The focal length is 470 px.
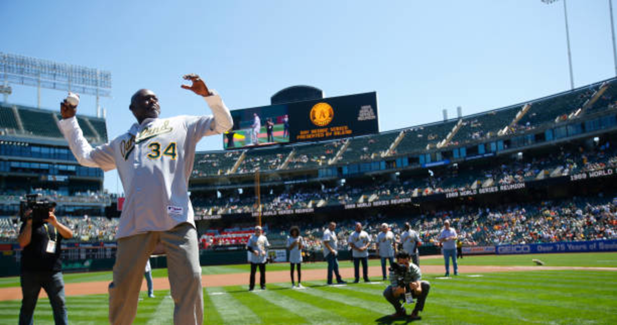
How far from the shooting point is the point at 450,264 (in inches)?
957

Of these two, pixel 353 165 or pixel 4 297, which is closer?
pixel 4 297

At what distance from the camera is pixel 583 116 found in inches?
1649

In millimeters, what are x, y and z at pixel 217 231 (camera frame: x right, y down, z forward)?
(-11518, 8687, 59469)

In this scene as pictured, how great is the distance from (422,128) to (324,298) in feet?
165

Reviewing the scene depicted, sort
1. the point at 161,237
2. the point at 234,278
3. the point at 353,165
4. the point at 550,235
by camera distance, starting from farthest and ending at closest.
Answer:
the point at 353,165, the point at 550,235, the point at 234,278, the point at 161,237

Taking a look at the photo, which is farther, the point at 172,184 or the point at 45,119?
the point at 45,119

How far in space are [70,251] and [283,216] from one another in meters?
26.5

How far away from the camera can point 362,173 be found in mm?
57250

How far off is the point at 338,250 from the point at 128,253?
38942mm

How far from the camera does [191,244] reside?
3.42m

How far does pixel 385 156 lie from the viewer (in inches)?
2224

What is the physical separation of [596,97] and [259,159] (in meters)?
40.8

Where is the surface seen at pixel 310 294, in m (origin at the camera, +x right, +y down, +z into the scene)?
(0.04, 3.47, 12.41)

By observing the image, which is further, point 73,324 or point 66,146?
point 66,146

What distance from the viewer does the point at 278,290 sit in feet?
47.0

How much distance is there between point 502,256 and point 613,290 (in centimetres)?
2405

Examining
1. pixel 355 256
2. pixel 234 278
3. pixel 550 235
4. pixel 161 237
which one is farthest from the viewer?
pixel 550 235

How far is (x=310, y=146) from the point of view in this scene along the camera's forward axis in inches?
2601

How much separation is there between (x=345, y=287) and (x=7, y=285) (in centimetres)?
1951

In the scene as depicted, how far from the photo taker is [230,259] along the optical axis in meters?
41.2

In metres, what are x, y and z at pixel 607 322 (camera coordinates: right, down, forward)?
(4.09, 2.18, 6.43)

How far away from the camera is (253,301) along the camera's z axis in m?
11.3
